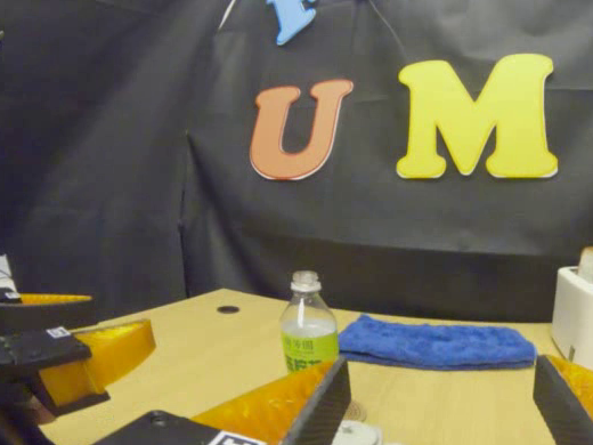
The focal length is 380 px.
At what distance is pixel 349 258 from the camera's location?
844 millimetres

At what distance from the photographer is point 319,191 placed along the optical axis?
898 mm

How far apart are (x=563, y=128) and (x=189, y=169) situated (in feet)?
3.48

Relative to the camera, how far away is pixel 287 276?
96.7 cm

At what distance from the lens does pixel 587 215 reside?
0.52m

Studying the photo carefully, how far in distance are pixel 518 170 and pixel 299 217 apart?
21.10 inches

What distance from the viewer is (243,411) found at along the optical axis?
10.8 cm

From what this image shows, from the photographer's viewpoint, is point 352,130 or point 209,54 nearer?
point 352,130

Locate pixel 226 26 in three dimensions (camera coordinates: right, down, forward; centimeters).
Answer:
(-34.7, -80.8, 122.2)

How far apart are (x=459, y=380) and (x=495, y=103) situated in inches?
24.44

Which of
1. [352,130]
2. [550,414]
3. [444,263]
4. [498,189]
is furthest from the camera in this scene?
[352,130]

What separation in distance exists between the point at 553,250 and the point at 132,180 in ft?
3.69

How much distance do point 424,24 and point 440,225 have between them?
1.895 ft

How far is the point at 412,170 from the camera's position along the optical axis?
2.500 feet

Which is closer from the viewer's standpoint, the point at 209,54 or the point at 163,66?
the point at 163,66

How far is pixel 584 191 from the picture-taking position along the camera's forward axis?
1.724ft

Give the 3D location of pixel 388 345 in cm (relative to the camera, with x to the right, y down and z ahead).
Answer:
(14.2, 24.0, 58.6)

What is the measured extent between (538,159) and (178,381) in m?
0.79

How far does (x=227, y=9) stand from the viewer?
4.026ft

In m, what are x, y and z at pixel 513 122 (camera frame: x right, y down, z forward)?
(0.429, -0.235, 0.621)

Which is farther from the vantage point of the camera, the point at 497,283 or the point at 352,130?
the point at 352,130

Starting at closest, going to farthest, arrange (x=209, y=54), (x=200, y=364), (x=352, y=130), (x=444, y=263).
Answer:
(x=200, y=364) < (x=444, y=263) < (x=352, y=130) < (x=209, y=54)

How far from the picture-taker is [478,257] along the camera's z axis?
666 mm
